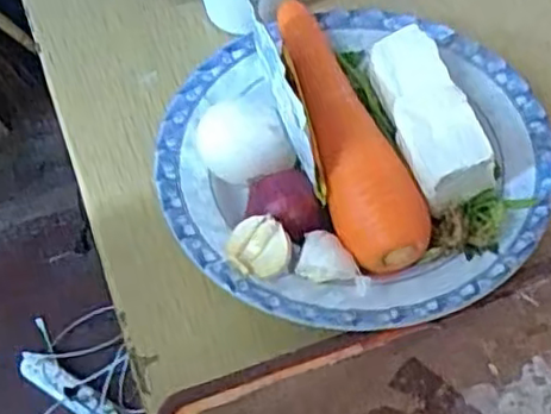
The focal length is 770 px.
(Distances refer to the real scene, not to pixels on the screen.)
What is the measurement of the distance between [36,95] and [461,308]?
5.062 ft

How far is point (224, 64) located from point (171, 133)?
63 mm

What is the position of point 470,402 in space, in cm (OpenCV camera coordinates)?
(9.3, 9.3, 36.7)

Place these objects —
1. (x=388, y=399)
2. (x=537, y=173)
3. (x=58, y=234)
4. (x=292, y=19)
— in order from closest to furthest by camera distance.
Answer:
(x=388, y=399), (x=537, y=173), (x=292, y=19), (x=58, y=234)

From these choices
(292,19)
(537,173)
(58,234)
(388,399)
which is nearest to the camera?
(388,399)

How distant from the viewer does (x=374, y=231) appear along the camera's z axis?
39.4 centimetres

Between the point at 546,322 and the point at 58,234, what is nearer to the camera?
the point at 546,322

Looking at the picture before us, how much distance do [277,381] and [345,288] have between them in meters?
0.059

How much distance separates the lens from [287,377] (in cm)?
37.4

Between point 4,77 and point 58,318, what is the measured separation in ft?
1.828

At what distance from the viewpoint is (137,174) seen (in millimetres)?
485

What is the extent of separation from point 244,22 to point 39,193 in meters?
1.289

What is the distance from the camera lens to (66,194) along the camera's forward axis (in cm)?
172.2

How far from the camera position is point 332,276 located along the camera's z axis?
39.8 centimetres

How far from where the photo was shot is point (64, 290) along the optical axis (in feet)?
5.413

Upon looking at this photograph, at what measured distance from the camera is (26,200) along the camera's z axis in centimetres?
168.6

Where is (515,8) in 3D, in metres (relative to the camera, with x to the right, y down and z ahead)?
(0.166, -0.136, 0.538)

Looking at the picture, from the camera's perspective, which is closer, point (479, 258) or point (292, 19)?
point (479, 258)

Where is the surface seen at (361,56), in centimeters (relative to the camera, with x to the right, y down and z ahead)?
(5.4, -9.5, 49.1)

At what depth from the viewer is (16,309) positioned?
1.632 meters

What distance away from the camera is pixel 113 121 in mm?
501

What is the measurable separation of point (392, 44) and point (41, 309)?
135.4 centimetres

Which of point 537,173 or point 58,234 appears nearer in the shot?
point 537,173
